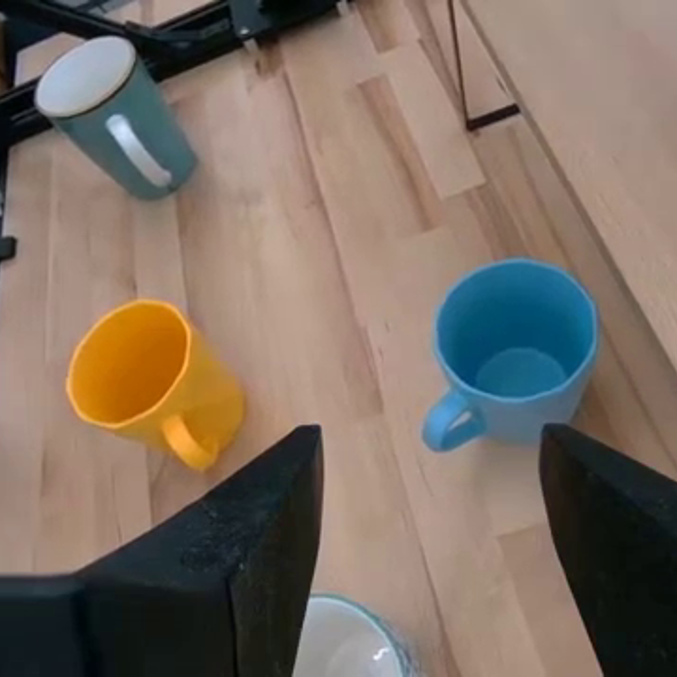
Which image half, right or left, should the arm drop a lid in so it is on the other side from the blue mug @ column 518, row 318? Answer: Left.
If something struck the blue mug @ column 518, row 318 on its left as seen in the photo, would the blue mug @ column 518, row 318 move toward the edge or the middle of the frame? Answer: The edge.
